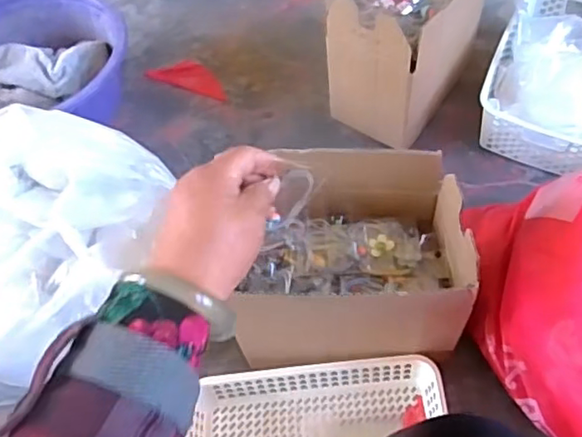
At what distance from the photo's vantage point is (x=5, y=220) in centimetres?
69.3

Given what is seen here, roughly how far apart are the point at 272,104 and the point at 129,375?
2.121 ft

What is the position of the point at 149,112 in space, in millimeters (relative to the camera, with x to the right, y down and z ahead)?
(-213, -164, 925)

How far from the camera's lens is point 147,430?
1.056ft

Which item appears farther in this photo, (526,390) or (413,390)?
(413,390)

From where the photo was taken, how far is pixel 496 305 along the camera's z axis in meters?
0.631

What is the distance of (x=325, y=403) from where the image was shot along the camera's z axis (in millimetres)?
661

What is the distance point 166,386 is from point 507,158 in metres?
0.637

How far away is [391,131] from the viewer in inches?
31.60

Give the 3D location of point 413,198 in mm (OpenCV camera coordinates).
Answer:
(128, -22, 603)

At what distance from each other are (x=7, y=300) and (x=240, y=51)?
1.759 feet

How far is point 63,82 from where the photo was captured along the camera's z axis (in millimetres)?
876

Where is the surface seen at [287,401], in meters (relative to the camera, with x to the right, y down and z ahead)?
(0.000, 0.198, 0.663)

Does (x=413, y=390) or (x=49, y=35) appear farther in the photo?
(x=49, y=35)

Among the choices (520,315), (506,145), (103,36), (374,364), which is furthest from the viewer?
(103,36)

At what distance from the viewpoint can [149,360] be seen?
0.328 meters

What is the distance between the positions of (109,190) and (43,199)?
0.227ft

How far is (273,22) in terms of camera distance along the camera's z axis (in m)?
1.009

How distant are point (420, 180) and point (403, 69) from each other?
0.192m

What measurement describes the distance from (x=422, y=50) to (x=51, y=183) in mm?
459

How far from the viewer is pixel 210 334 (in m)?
0.371

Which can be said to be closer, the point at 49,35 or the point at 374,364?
the point at 374,364

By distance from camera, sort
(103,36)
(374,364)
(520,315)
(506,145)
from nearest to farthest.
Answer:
(520,315), (374,364), (506,145), (103,36)
